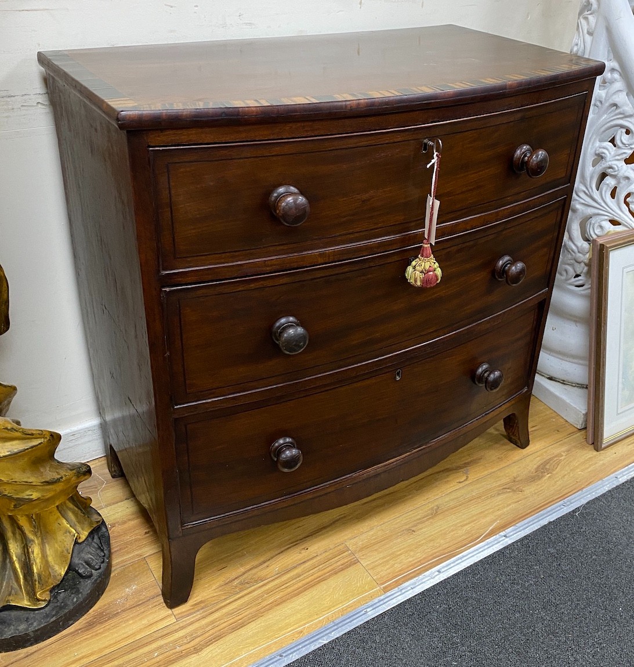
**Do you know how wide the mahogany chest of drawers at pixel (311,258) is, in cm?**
96.0 centimetres

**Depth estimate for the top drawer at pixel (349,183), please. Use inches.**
66.4 inches

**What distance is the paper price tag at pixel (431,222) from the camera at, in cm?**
178.5 centimetres

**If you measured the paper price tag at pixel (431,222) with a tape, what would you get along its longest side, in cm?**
7.9 centimetres

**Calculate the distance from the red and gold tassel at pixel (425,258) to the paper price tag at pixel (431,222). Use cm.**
6.1 centimetres

